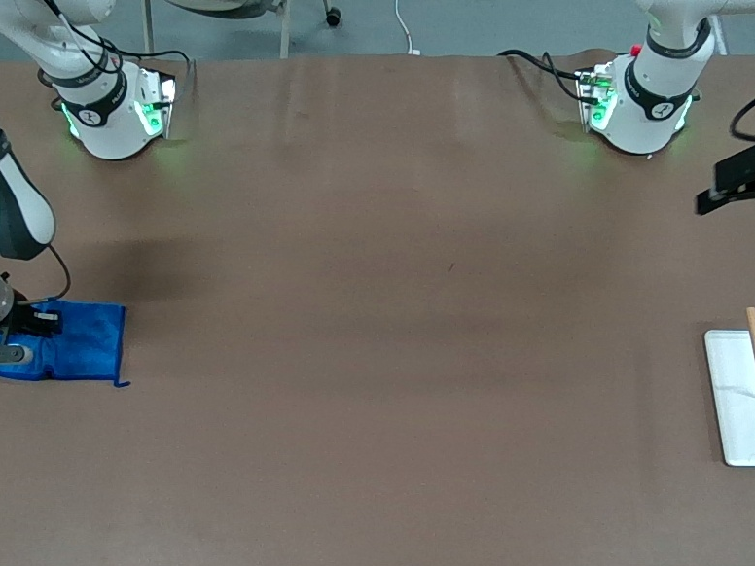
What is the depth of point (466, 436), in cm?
108.4
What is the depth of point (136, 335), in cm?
116.8
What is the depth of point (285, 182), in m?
1.276
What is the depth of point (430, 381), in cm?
112.5
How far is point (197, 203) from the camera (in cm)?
126.2
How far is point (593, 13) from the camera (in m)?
2.512
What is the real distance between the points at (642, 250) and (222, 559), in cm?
94.4
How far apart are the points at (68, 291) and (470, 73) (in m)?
0.934
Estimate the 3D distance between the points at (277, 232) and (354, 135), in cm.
26.8
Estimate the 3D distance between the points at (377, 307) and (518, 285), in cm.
26.7
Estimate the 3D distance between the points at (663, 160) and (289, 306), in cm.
80.7
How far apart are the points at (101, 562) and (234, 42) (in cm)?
215.2
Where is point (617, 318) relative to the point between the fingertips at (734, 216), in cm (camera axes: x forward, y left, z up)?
50.7, -7.6, -7.9
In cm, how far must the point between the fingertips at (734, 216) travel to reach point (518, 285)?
54.3
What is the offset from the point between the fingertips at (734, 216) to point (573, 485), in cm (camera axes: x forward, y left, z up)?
40.5, 3.6, -36.3
